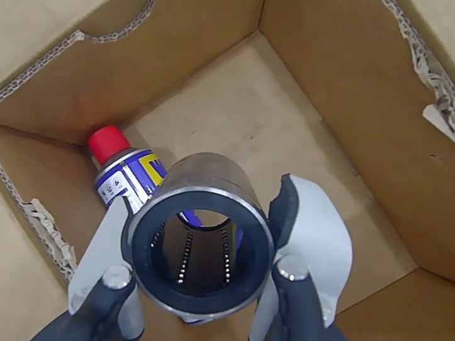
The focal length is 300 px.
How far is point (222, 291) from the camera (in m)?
0.10
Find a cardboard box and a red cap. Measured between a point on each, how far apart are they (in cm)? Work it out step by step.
Cardboard box: at (401, 46), depth ≈ 15.2 cm
Red cap: at (107, 141), depth ≈ 27.0 cm
Gap across the image ≈ 19.0 cm
Depth gap = 27.0 - 15.2 = 11.8 cm
Straight-line distance = √(gap across the image² + depth gap²) = √(19.0² + 11.8²) = 22.4 cm
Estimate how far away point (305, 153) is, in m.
0.30
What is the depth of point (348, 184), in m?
0.29
